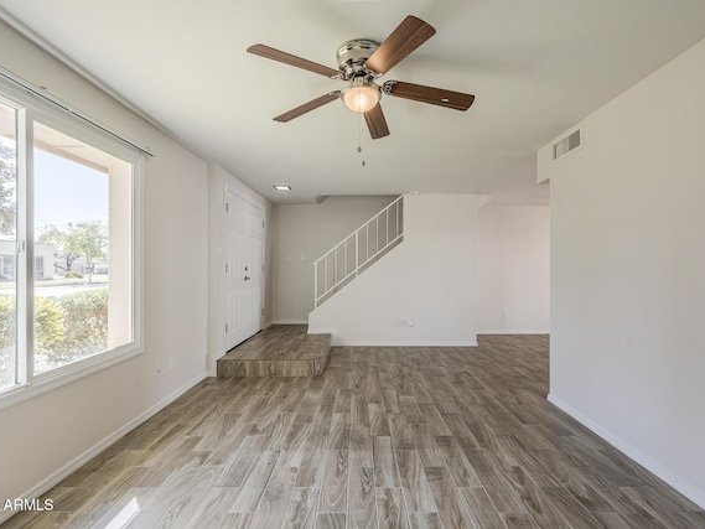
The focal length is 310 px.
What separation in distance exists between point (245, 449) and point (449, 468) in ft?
4.58

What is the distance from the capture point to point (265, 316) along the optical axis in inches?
235

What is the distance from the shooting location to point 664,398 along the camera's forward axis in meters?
1.87

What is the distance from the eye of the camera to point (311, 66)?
61.6 inches

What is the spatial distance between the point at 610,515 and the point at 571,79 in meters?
2.55

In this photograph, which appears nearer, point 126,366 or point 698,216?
point 698,216

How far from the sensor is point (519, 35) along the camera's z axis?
64.0 inches

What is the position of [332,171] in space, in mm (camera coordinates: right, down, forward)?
(-247, -1180, 4001)

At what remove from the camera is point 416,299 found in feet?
16.8

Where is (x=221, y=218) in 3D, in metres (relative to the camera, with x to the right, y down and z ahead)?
(-1.63, -0.57, 3.95)

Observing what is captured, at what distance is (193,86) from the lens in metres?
2.13

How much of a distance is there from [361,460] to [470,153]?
301cm

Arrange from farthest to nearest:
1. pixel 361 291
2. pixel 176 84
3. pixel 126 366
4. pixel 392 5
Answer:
pixel 361 291 > pixel 126 366 > pixel 176 84 > pixel 392 5

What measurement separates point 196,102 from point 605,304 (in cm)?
344

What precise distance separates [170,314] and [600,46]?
12.5ft

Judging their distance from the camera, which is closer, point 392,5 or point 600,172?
point 392,5

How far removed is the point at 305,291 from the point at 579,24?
18.2ft

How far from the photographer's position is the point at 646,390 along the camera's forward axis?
200 centimetres

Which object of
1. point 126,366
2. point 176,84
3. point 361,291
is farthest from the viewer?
point 361,291

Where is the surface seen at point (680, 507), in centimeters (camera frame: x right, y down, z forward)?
(179, 132, 166)

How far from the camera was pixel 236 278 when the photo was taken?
14.9 ft

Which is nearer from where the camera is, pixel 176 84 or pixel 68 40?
pixel 68 40

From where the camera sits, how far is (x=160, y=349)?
2925 mm
